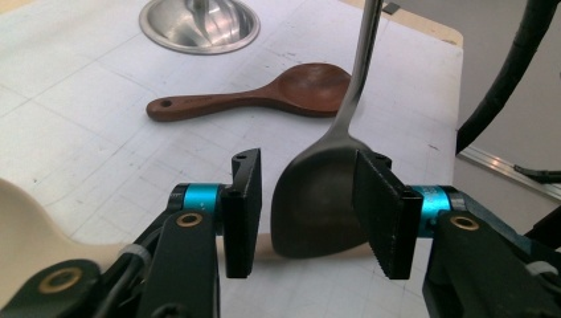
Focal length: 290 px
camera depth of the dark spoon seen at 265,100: 28.1 centimeters.
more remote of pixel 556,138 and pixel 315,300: Pixel 556,138.
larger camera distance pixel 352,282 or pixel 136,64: Pixel 136,64.
